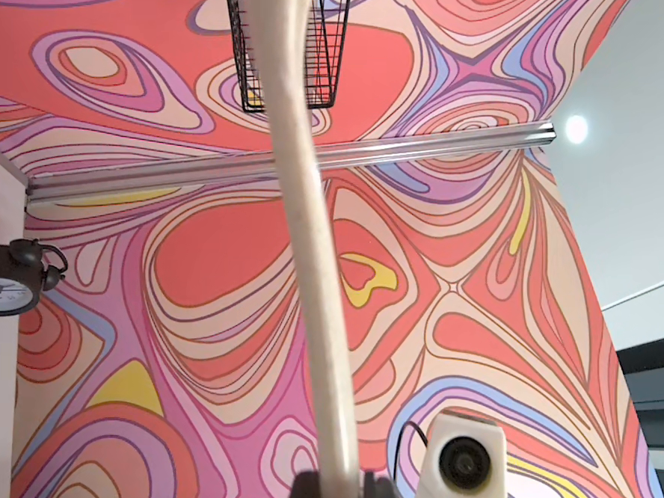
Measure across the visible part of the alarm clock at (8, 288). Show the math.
True size ≈ 9.2 cm
Endpoints: (0, 244), (14, 315)
Size in pixels = √((14 - 0)² + (315 - 244)²) = 72 px
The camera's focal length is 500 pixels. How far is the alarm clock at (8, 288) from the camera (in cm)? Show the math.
Distance = focal length · true size / size in pixels = 500 · 9.2 / 72 = 63.9 cm
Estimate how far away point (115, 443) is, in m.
0.742
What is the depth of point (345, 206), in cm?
92.2
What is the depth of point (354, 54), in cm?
72.8
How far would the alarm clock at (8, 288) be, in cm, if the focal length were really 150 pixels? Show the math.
Distance = focal length · true size / size in pixels = 150 · 9.2 / 72 = 19.2 cm
